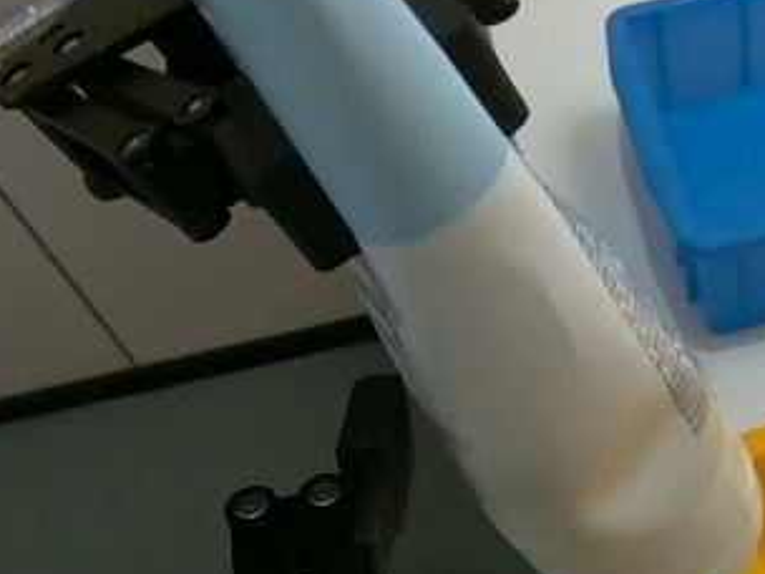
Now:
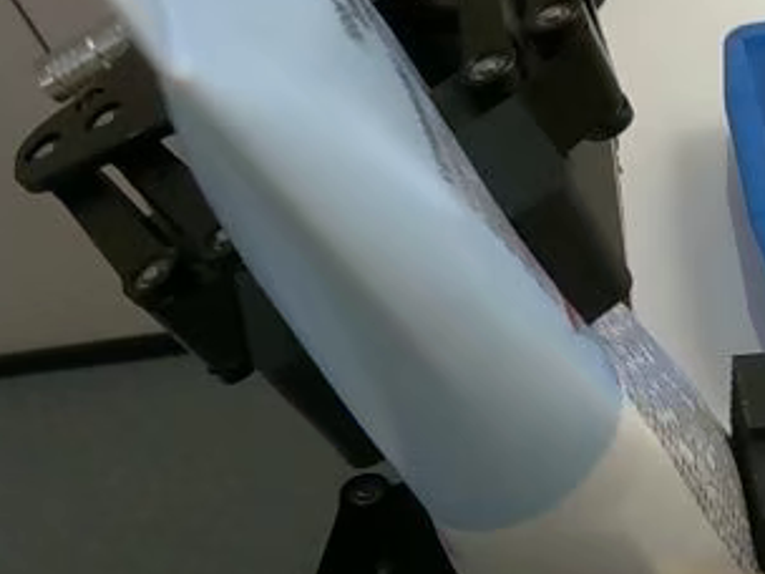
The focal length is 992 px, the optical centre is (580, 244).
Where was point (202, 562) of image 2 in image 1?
out of view
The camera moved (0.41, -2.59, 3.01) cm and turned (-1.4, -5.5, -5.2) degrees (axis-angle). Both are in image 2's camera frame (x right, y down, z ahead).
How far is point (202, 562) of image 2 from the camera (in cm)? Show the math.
Same point in image 1: out of view, so can't triangulate
Depth ≈ 116.9 cm
